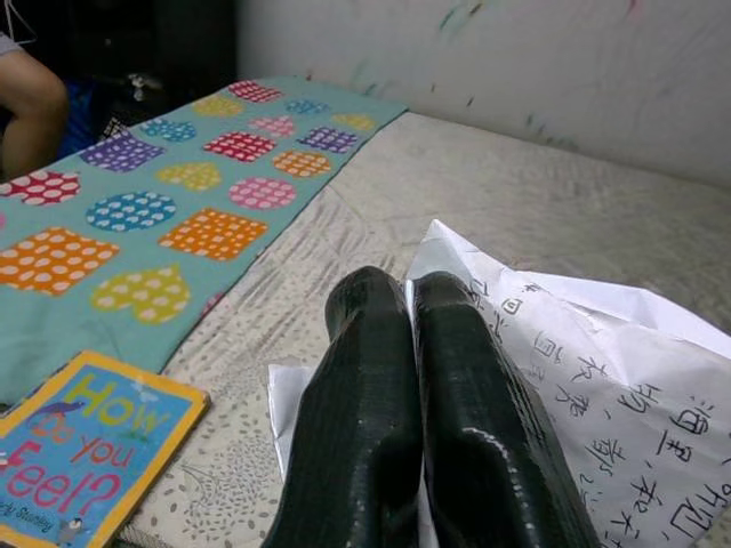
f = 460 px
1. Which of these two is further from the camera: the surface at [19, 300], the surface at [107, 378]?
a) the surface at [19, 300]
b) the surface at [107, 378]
a
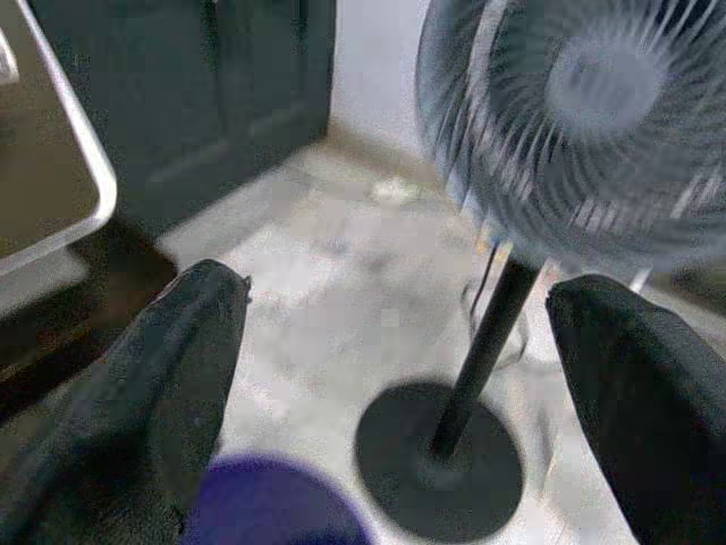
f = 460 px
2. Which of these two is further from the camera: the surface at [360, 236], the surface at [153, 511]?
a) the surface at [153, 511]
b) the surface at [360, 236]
b
